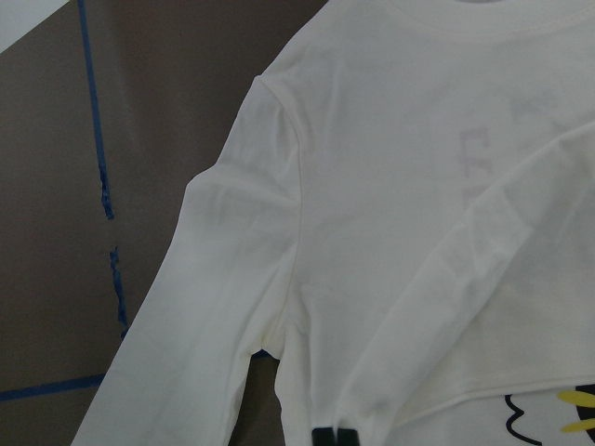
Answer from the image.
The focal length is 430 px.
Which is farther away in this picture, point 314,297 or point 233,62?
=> point 233,62
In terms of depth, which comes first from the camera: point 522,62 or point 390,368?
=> point 390,368
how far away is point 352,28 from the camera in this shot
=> 314 millimeters
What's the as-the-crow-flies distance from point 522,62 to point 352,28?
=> 119 millimeters
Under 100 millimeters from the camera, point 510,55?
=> no
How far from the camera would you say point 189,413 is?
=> 350 millimeters
